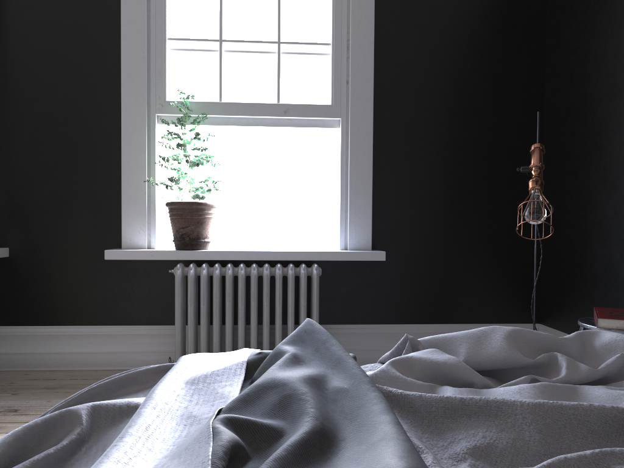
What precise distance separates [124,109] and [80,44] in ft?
2.04

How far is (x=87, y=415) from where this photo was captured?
1121 millimetres

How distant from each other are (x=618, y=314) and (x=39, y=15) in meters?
4.21

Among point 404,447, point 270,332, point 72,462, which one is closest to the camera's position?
point 404,447

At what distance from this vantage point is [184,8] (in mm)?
3963

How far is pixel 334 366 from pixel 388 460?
0.48m

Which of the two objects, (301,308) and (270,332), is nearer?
(301,308)

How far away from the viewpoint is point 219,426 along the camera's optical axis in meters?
0.92

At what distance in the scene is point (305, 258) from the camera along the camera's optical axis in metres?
3.88

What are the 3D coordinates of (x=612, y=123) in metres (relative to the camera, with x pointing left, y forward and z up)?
(-1.90, 3.42, 0.77)

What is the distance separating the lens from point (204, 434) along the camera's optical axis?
0.91 metres

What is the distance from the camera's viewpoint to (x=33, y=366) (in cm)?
401

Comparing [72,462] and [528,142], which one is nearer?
[72,462]

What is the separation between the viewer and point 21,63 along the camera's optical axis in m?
3.97

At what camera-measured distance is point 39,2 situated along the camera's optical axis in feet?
13.0

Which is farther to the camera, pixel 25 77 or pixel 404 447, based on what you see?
pixel 25 77

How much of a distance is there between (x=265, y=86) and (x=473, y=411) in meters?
3.36

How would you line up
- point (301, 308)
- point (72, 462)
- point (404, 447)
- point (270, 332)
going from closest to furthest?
point (404, 447)
point (72, 462)
point (301, 308)
point (270, 332)

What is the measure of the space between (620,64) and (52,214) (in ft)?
13.1

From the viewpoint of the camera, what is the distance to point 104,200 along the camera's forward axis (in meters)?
4.05

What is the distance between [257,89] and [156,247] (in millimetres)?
1391

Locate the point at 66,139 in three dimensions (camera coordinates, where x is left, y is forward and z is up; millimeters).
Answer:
(1822, 4014, 784)

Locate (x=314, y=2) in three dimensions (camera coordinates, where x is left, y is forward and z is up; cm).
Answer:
(-2, 403, 181)
